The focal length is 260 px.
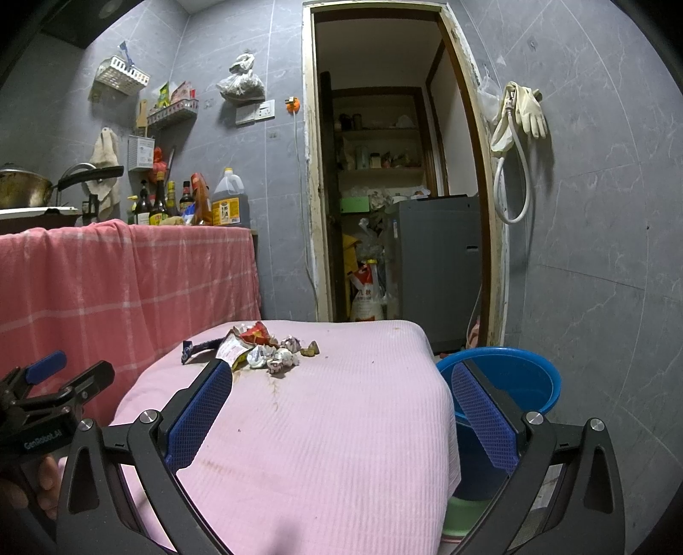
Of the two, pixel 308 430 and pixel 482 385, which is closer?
pixel 482 385

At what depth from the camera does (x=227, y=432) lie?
0.212 meters

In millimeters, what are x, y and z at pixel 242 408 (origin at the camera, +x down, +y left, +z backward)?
(135, 105, -250)

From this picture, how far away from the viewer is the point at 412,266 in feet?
4.178

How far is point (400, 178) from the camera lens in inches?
81.48

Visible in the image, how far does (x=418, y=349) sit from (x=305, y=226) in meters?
0.677

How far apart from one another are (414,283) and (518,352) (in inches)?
33.07

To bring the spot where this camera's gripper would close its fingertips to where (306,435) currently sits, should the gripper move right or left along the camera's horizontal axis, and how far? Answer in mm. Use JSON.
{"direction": "left", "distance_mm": 31}

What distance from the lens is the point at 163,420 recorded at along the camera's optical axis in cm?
6.1

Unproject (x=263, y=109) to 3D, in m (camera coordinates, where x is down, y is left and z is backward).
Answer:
(-0.700, 0.302, -0.850)

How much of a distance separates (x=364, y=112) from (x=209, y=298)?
7.088 feet

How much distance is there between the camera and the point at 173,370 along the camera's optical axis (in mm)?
324

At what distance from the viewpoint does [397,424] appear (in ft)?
0.737

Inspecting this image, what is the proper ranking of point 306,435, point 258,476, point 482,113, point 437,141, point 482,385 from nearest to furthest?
point 482,385 < point 258,476 < point 306,435 < point 482,113 < point 437,141

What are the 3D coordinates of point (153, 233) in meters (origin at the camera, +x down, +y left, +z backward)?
(-0.096, 0.350, -0.401)

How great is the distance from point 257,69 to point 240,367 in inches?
46.35

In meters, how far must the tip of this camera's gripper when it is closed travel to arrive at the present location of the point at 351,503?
0.122

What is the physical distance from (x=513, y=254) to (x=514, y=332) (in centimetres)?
32.9

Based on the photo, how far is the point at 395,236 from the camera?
1363 millimetres

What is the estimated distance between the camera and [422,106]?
183.2cm

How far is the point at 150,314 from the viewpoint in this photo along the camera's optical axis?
39.7 cm

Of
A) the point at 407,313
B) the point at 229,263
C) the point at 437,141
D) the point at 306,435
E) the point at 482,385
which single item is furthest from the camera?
the point at 437,141

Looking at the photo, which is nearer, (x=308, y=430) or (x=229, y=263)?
(x=308, y=430)

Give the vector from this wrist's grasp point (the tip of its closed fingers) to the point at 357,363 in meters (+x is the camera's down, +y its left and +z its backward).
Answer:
(0.073, -0.025, -0.221)

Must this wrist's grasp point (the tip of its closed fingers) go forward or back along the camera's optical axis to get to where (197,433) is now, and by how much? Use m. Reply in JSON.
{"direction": "back", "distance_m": 0.058}

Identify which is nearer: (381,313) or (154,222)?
(154,222)

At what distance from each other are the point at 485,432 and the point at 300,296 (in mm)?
925
